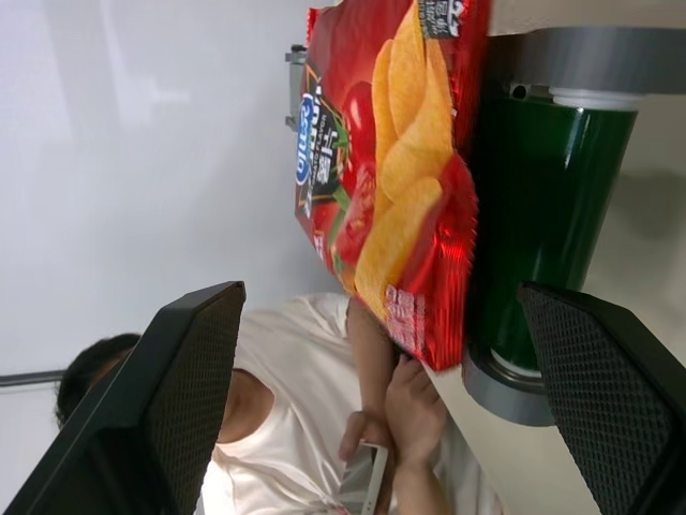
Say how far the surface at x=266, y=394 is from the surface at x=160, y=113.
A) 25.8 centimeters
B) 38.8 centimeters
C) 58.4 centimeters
C)
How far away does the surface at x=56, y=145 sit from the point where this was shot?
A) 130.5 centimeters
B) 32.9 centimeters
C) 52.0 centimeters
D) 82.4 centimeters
D)
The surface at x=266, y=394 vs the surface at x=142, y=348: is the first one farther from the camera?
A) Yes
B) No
A)
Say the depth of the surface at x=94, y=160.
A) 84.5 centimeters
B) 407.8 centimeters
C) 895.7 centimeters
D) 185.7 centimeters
A)
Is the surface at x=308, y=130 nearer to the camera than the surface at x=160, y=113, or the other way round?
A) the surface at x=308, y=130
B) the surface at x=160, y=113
A)
